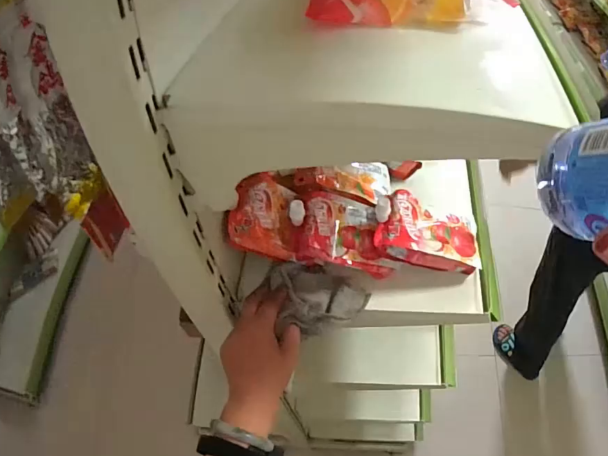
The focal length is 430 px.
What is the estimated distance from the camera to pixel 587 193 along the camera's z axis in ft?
0.563

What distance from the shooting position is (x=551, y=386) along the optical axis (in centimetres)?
130.3

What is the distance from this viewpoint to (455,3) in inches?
13.97

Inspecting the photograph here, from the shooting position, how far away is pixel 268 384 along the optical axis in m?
0.452

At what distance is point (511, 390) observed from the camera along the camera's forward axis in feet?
4.347

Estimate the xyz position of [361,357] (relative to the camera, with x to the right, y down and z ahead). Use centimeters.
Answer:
(11.0, 25.9, 82.5)

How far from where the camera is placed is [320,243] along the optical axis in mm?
503

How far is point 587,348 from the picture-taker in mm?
1389

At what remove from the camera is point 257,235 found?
499mm

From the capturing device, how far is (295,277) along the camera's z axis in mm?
540
